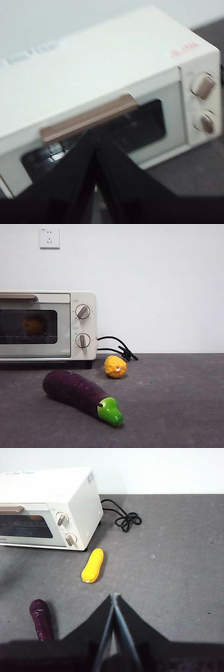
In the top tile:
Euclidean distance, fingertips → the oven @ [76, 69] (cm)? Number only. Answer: 35.7
